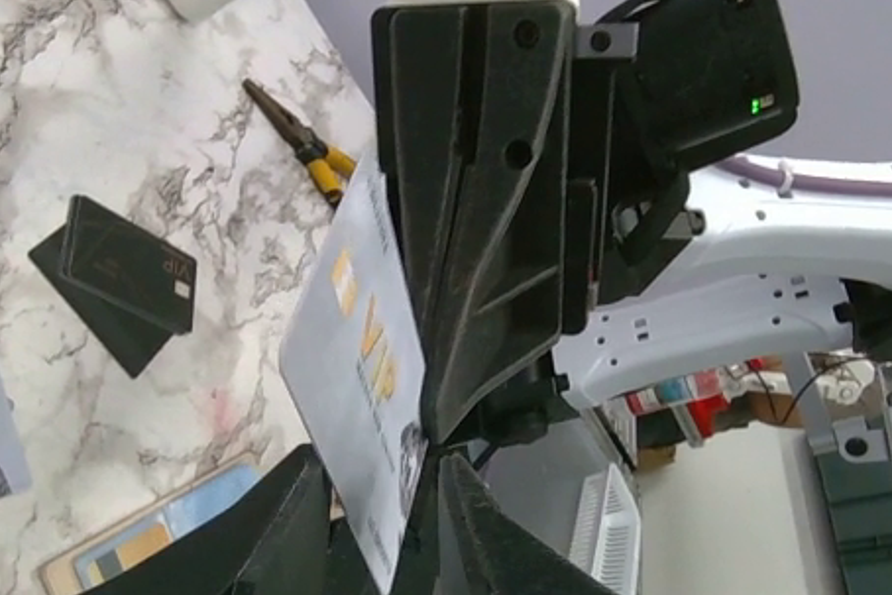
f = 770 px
Does the black card at (114, 260) have to move farther from or closer to the camera to get to the pale VIP card at (350, 358)?
A. closer
B. farther
-> A.
Which horizontal direction does the black card at (114, 260) take toward the pale VIP card at (350, 358) in this image, right or left?
A. left
B. right
-> B.
Down or up in the picture: which way must the pale VIP card at (350, 358) go to end up at the black card at (114, 260)?
A. down
B. up
-> B.
